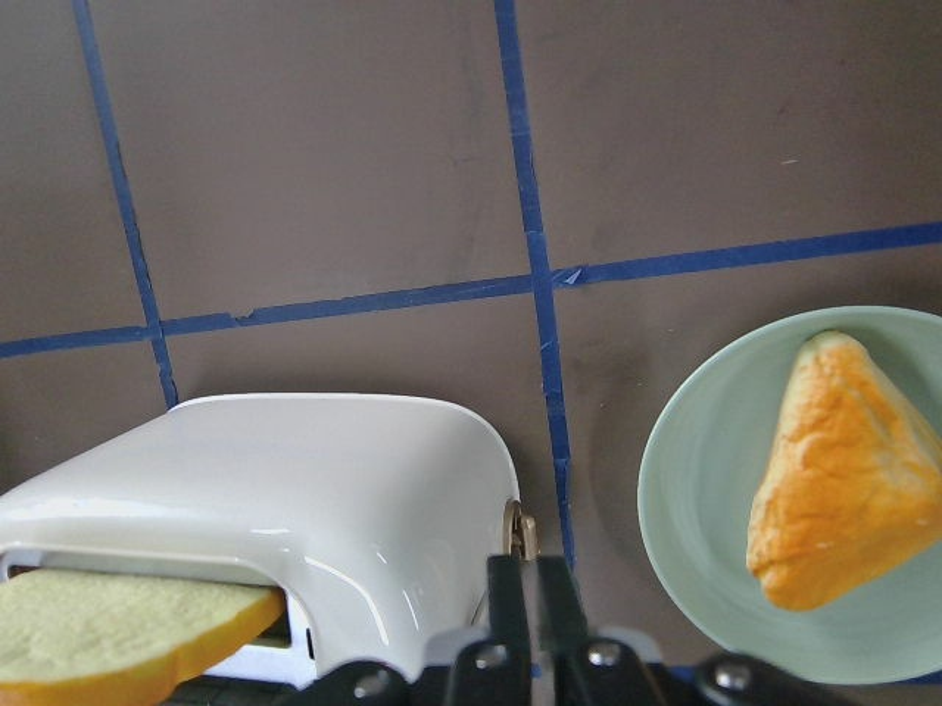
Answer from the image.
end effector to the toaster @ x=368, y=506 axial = 0.101 m
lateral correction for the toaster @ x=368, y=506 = Left
